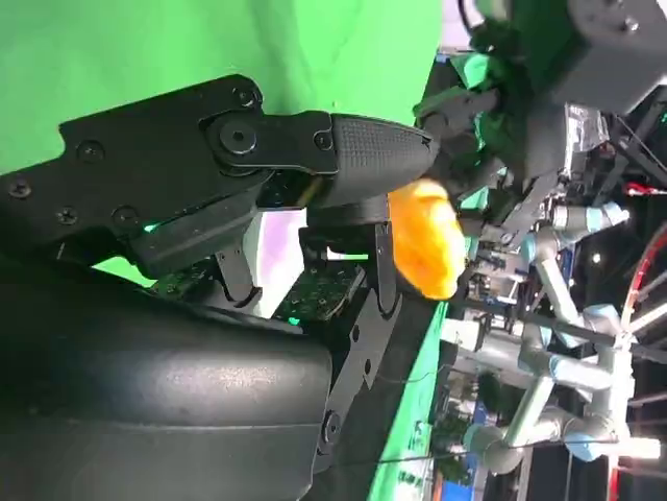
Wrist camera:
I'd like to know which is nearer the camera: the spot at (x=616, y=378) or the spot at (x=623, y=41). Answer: spot at (x=623, y=41)
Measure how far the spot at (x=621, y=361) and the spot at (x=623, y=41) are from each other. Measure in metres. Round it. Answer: 1.17
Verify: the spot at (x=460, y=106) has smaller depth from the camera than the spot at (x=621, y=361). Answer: yes
